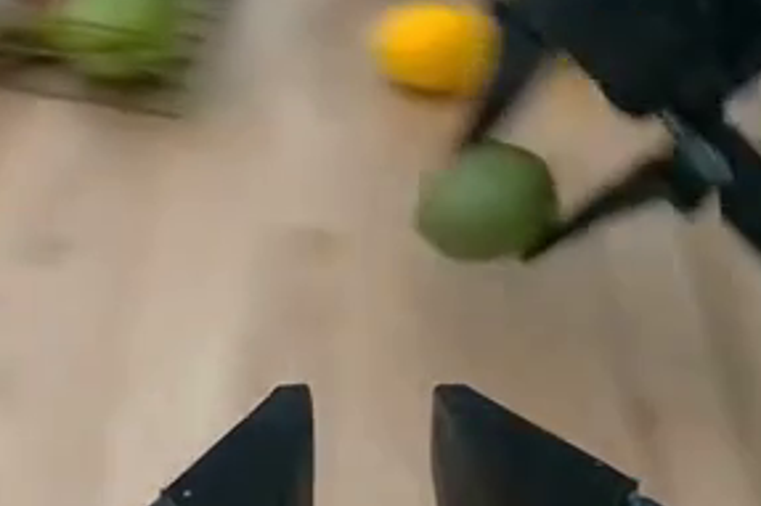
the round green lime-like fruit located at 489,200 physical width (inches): 2
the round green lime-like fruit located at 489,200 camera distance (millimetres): 339
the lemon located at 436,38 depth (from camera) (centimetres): 51
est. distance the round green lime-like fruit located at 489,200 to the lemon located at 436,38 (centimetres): 21
